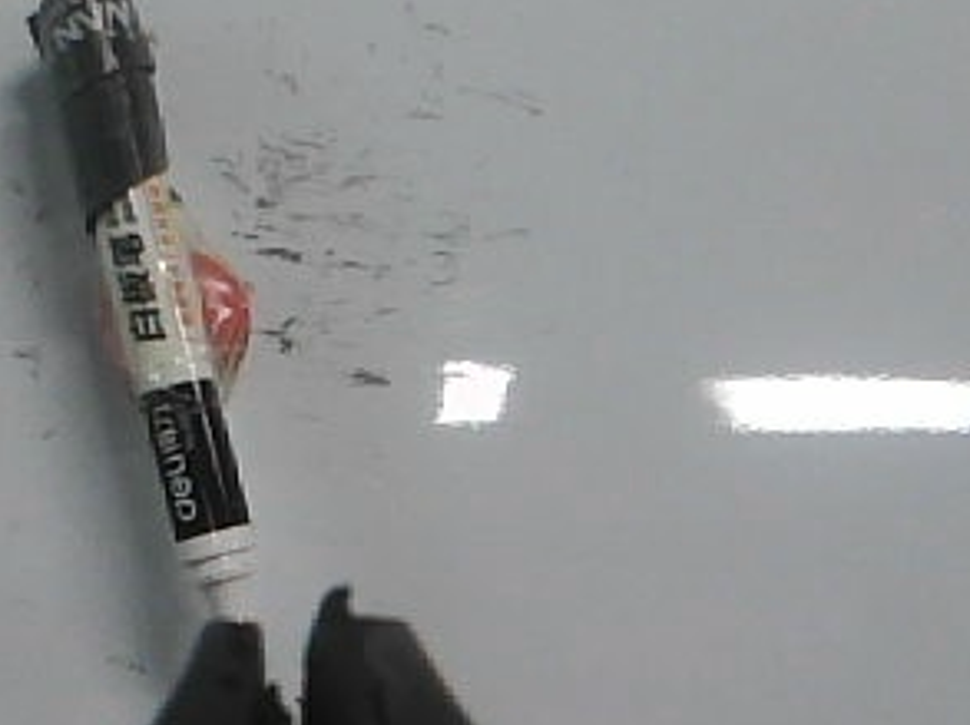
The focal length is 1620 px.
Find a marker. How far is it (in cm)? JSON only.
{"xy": [87, 28], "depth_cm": 30.1}
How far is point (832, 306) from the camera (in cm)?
32.9
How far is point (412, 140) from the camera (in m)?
0.328
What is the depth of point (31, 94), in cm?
32.8
